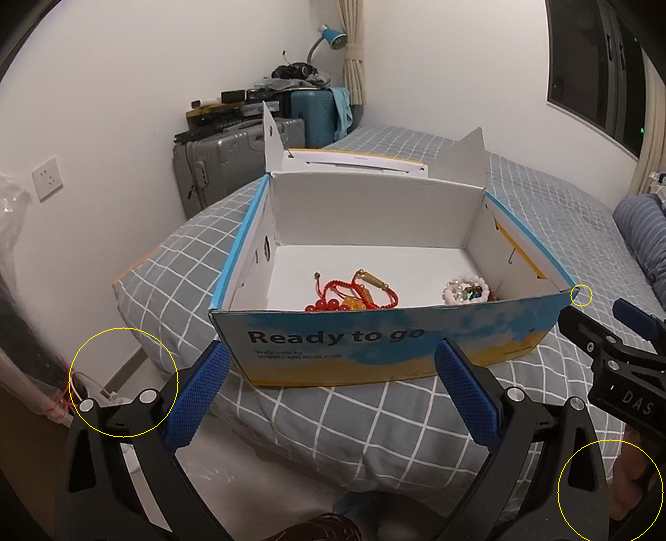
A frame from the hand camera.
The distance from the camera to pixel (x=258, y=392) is 23.2 centimeters.
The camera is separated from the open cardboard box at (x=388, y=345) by 18.0 centimeters.
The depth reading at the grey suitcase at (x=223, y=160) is 60.1 centimeters.
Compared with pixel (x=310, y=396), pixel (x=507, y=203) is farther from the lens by 42.0 centimeters.
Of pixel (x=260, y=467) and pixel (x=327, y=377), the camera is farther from pixel (x=260, y=467).
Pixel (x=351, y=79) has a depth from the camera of 96.7 centimeters.
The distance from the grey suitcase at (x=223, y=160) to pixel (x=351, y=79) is 81.6 centimeters.
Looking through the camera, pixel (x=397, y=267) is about 36.0 centimeters away.
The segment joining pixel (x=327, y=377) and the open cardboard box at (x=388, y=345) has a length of 6.9 centimeters.
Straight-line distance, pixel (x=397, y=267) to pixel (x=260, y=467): 69.5 centimeters.
